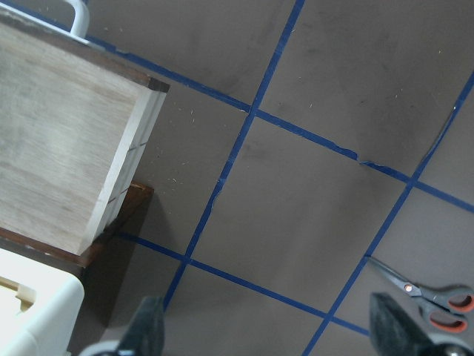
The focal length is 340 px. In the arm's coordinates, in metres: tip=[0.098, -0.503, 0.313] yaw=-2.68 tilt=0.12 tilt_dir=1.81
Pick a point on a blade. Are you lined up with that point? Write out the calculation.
Blade: pixel (387, 272)
Spot straight below the gripper: (254, 171)
Offset right in the image ≈ 0.192 m
Offset up in the image ≈ -0.156 m
Image right, in the arm's axes = (cos(yaw), sin(yaw)) = (cos(-2.68), sin(-2.68)) = (-0.895, -0.445)
Image up, in the arm's axes = (-sin(yaw), cos(yaw)) = (0.445, -0.895)
Move = offset right · image right + offset up · image up = 0.192 · (-0.895, -0.445) + (-0.156) · (0.445, -0.895) = (-0.241, 0.054) m
Goal = tip + move = (0.098, -0.503) + (-0.241, 0.054) = (-0.143, -0.449) m
Distance to move = √((-0.241)² + 0.054²) = 0.247 m
Lined up (within 0.02 m)? 0.247 ≥ 0.02, so no
